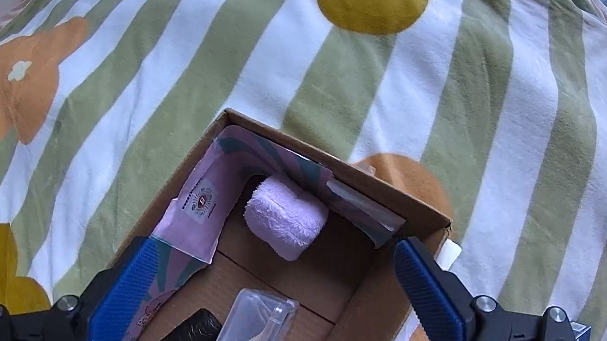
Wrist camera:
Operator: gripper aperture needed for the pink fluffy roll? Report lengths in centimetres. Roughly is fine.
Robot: Probably around 5 centimeters.
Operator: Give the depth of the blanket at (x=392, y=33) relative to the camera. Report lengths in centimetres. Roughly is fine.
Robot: Estimated at 28 centimeters.
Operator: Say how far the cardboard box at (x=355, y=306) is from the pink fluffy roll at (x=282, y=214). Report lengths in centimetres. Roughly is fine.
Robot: That's roughly 9 centimeters.
